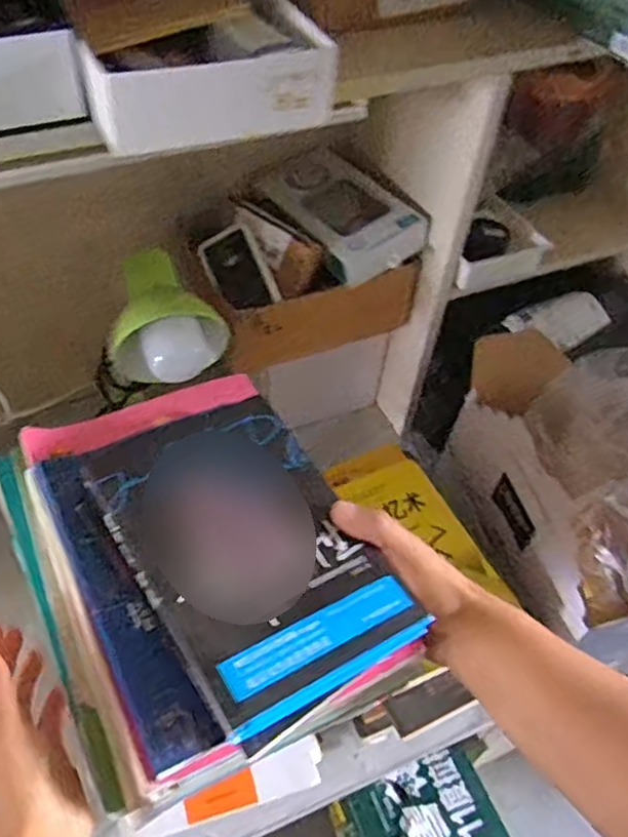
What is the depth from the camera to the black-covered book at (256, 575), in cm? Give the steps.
Edge pixels: (151, 429), (333, 691)
Physical size across the line of sight ≈ 18.9 cm
Size in the image = sqrt((333 - 151)^2 + (691 - 429)^2) = 319 px
Focal length ≈ 680 px
Depth = focal length * physical size / size in the image = 680 * 18.9 / 319 = 40.3 cm
